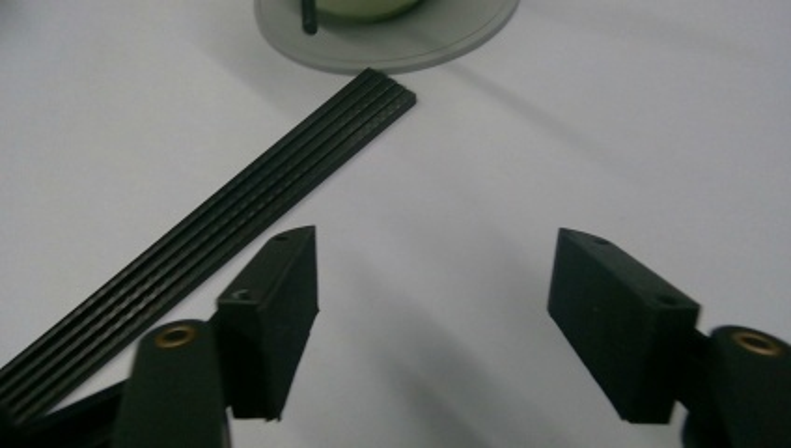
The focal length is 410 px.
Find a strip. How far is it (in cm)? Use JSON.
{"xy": [166, 273], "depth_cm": 15.7}
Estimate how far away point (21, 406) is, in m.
0.137
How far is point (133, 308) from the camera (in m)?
0.151
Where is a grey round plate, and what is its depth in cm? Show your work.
Position in the image: (443, 28)
Opposite edges: (263, 36), (491, 36)
Span in the image = 491 - 263 = 228 px
Actual span ≈ 12.5 cm
Depth = focal length × actual span / span in the image = 410 × 12.5 / 228 = 22.5 cm
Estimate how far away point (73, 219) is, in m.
0.177
